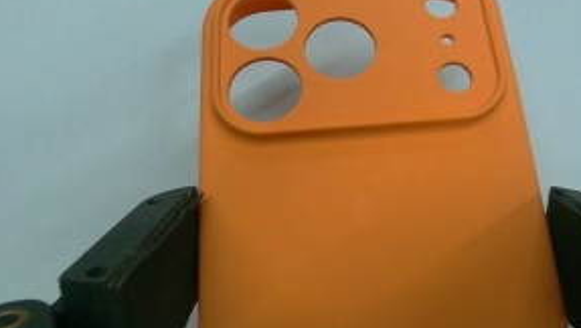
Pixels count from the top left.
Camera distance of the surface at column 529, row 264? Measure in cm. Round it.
about 8 centimetres

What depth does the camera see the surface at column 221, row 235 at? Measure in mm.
about 86 millimetres

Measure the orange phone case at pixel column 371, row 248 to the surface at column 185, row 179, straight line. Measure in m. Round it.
about 0.08 metres

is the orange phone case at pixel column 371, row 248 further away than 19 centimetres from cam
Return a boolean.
false

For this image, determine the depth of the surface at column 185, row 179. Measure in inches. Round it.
about 5 inches

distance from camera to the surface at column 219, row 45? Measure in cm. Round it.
about 10 centimetres

